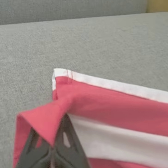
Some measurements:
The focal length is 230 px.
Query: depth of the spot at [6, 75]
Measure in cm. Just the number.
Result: 20.8
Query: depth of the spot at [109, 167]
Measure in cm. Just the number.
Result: 17.0
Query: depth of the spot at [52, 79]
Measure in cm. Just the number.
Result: 21.8
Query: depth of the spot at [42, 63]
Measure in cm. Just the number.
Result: 23.2
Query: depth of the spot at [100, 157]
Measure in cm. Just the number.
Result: 16.2
